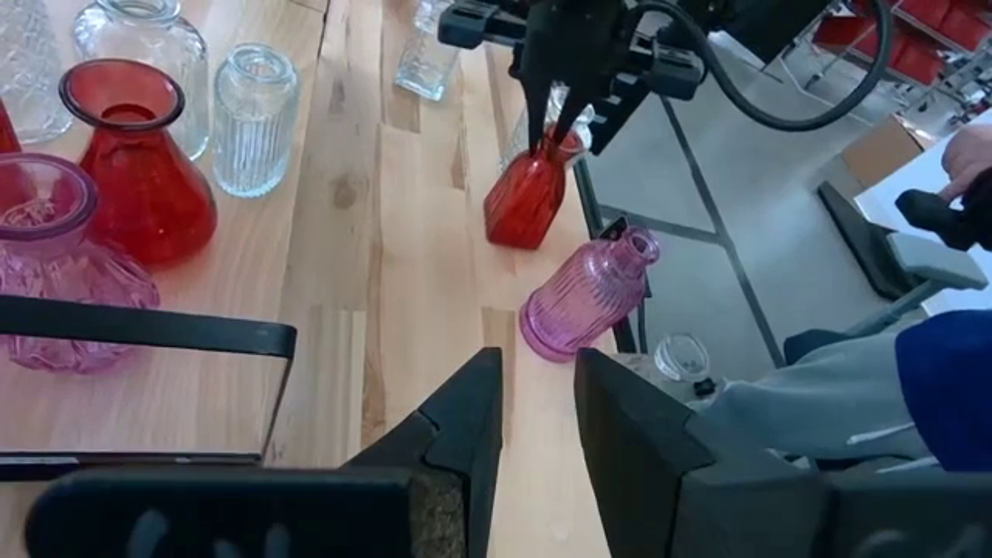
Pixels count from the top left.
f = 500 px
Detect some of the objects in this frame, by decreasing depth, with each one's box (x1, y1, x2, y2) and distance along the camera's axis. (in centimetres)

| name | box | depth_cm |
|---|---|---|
| red chair | [891, 36, 944, 85] | 390.5 |
| cardboard box | [842, 116, 938, 194] | 328.0 |
| pink glass bottle | [519, 228, 660, 363] | 35.6 |
| clear glass jar | [654, 333, 710, 383] | 32.9 |
| clear glass bottle | [212, 43, 299, 197] | 28.6 |
| clear glass jar | [73, 0, 209, 160] | 25.1 |
| pink glass vase | [0, 153, 160, 374] | 17.1 |
| black metal frame | [0, 296, 298, 482] | 12.9 |

